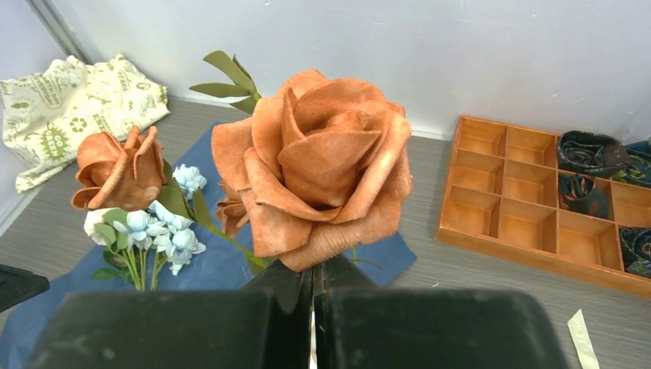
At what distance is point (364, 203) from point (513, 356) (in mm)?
56

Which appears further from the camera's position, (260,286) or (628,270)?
(628,270)

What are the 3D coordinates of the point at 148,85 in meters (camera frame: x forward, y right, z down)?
(0.771, -0.393, -0.219)

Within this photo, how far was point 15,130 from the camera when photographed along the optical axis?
67.0 cm

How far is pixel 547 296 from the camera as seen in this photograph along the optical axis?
0.523 meters

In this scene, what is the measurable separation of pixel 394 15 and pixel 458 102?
0.208 metres

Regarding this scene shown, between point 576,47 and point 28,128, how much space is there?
981 millimetres

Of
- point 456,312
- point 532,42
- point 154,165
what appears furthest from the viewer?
point 532,42

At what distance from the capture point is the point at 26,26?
68.8cm

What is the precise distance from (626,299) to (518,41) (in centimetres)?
42.1

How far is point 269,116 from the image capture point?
0.090 meters

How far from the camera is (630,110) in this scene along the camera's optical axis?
594 millimetres

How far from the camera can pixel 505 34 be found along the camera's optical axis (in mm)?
545

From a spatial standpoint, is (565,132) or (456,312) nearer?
(456,312)

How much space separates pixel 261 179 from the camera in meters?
0.084

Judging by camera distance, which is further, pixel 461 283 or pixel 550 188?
pixel 550 188

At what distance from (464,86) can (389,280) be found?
370mm

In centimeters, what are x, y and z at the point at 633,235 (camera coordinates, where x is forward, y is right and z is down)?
(50.8, 44.8, 7.4)

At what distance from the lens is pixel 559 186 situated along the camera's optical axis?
576 millimetres

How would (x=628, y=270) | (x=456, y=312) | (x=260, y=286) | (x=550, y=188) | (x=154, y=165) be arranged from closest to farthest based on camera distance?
(x=456, y=312), (x=260, y=286), (x=154, y=165), (x=628, y=270), (x=550, y=188)

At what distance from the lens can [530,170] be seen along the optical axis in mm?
619

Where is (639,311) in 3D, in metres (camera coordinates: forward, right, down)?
(0.506, 0.456, 0.184)

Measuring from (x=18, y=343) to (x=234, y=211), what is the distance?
0.522 meters
